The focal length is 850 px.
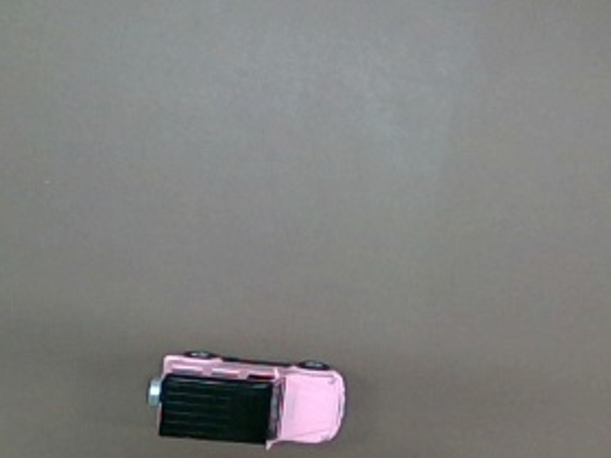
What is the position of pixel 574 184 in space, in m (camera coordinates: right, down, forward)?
(0.203, -0.034, 0.619)

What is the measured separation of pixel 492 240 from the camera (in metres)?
0.621

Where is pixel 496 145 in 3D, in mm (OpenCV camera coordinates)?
(143, -63, 617)

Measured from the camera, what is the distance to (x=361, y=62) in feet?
2.014

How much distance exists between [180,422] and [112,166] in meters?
0.185

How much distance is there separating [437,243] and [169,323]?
20.2cm

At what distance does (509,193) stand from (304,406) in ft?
0.705

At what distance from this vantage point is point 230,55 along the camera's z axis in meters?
0.613

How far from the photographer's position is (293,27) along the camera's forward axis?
2.008ft

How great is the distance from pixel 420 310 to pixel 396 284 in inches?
1.04

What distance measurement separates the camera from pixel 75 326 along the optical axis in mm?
619

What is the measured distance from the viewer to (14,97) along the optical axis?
61.2 cm

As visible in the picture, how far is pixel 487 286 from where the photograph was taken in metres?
0.622

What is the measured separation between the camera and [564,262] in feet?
2.040

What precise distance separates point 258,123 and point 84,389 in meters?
0.226

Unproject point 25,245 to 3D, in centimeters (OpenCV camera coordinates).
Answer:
(-19.4, 1.1, 61.7)

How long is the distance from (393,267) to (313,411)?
11.8 cm

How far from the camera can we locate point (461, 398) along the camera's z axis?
0.625 meters
